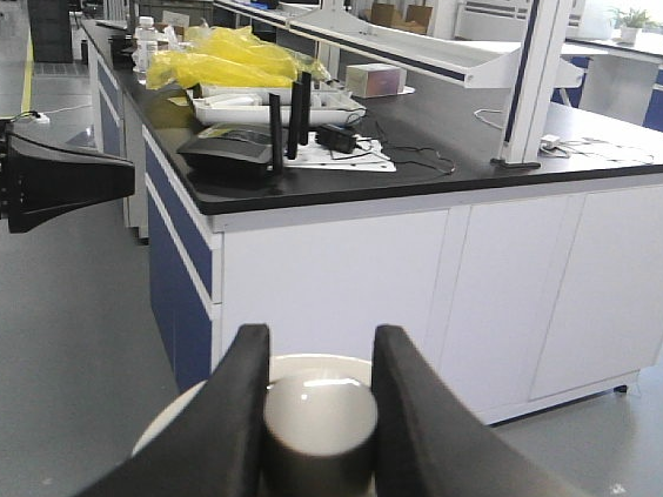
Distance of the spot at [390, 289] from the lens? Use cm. ~124.4 centimeters
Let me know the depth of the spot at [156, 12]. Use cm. ~222.9 centimeters
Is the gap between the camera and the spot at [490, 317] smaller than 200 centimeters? yep
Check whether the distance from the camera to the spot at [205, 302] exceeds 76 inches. nope
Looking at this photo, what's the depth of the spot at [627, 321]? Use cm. ~169.7 centimeters
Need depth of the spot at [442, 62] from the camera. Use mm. ~1274 millimeters
